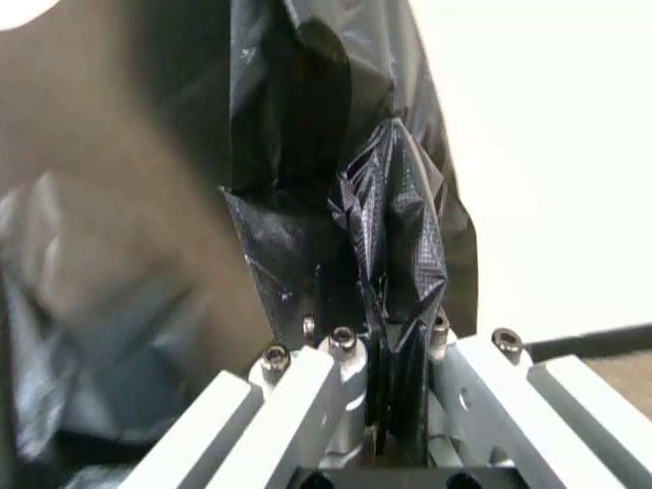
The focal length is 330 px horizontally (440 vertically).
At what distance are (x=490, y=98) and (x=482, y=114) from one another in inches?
0.62

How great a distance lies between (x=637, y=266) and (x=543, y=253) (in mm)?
123

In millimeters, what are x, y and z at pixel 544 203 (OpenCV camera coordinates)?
(291, -43, 430)

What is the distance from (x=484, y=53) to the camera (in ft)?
1.131

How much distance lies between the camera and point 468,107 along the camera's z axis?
37.9cm

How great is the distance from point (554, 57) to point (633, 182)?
170mm

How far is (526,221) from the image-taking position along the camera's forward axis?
1.475 ft

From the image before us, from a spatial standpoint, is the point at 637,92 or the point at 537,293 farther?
the point at 537,293

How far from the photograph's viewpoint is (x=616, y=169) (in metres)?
0.387

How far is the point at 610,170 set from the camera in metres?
0.389

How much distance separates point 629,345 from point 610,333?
0.037 meters

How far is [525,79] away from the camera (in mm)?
352

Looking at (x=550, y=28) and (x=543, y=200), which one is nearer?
(x=550, y=28)

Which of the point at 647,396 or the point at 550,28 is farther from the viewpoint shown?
the point at 647,396

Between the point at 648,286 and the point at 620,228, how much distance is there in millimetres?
108

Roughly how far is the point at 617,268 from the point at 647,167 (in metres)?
0.132

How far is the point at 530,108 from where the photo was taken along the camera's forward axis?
0.367 metres

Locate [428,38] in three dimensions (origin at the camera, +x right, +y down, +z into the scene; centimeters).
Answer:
(11.2, -16.5, 34.8)

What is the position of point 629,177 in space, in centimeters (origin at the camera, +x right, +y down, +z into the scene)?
(36.6, -6.2, 39.0)

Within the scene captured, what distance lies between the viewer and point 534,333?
22.40 inches

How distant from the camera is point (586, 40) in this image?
322 millimetres
